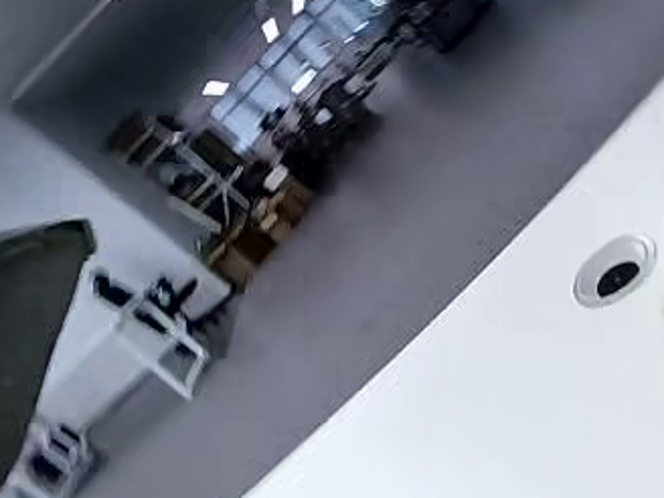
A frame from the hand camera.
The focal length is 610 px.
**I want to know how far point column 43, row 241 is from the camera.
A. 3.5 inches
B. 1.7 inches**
A

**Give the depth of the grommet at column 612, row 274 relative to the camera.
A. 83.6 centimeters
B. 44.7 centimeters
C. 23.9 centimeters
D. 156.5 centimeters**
B

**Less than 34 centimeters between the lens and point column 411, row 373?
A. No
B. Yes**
A

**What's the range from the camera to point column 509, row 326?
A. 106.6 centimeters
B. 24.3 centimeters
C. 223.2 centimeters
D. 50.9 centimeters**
D

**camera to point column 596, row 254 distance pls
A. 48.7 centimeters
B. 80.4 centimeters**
A

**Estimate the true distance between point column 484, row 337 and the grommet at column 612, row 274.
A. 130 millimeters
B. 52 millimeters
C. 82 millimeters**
A

